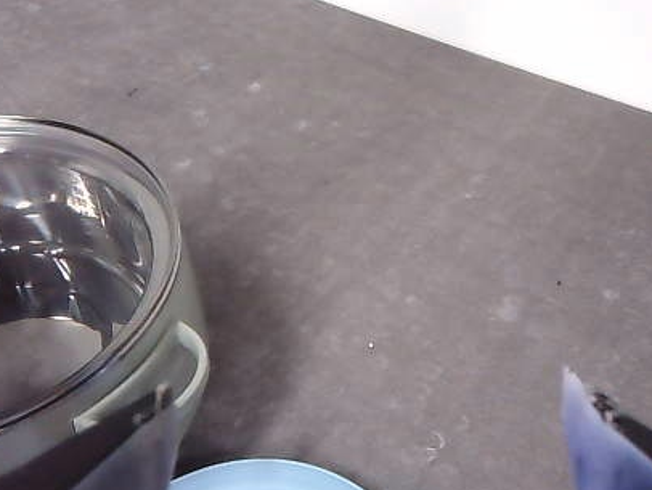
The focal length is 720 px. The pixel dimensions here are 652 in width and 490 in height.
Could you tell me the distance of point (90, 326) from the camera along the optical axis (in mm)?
514

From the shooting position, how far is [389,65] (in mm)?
814

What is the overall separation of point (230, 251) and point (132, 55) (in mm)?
329

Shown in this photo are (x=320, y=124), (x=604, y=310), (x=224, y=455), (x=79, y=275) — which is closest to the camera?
(x=224, y=455)

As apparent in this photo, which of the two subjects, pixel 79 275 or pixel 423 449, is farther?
pixel 79 275

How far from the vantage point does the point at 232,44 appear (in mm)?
836

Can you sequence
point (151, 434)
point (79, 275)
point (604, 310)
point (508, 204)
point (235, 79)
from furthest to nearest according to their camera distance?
point (235, 79)
point (508, 204)
point (604, 310)
point (79, 275)
point (151, 434)

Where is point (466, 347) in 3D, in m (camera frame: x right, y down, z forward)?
(0.104, 0.076, 0.528)

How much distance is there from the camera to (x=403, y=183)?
66.4 cm

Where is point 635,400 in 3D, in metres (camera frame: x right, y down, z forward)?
(0.218, 0.110, 0.496)

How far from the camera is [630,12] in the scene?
2.348 feet

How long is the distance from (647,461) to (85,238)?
1.475 ft

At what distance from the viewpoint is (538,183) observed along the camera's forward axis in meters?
0.667

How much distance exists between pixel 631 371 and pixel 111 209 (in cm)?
37.8

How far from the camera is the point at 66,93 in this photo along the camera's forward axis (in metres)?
0.754

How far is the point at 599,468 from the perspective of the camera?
9.6 cm

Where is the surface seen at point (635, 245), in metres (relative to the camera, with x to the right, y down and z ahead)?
(0.266, 0.000, 0.609)

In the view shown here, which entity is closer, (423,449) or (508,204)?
(423,449)

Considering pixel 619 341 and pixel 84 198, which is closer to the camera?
pixel 84 198

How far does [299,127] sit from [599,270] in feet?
1.045

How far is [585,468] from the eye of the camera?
10.0cm

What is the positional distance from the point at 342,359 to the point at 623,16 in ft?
1.549

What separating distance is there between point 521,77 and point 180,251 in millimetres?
531
